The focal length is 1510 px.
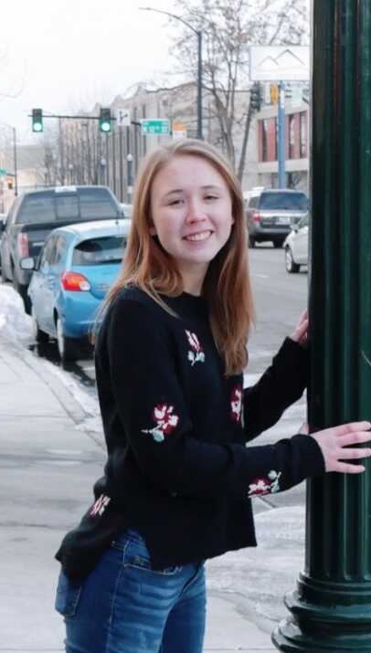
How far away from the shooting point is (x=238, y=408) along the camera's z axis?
2983mm

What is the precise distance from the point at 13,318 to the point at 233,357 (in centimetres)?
1865

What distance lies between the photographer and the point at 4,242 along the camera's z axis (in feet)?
93.8

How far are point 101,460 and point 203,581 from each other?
7.48 metres

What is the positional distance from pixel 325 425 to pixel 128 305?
45 centimetres

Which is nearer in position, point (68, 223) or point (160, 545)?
point (160, 545)

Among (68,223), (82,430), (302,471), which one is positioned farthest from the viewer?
(68,223)

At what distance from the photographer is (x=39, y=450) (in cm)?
1077

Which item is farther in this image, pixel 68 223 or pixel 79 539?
pixel 68 223

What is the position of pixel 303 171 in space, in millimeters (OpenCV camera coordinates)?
(6081, -7984, 79064)

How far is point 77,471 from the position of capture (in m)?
9.96

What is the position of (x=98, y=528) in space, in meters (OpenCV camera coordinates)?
(-0.17, 0.39, 2.91)

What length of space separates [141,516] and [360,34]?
988 mm

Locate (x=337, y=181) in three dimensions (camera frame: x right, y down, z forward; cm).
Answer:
(28, -27, 286)

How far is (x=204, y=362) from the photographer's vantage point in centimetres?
289

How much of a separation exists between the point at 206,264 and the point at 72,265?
14152mm

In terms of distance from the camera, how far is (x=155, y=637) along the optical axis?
2.92 m

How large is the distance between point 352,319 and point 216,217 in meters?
0.34

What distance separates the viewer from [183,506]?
288 centimetres

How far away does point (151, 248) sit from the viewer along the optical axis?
9.74 feet

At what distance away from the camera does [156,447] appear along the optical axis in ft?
8.99

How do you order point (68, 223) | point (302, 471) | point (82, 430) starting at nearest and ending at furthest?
point (302, 471), point (82, 430), point (68, 223)

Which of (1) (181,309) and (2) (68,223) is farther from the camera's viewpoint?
(2) (68,223)
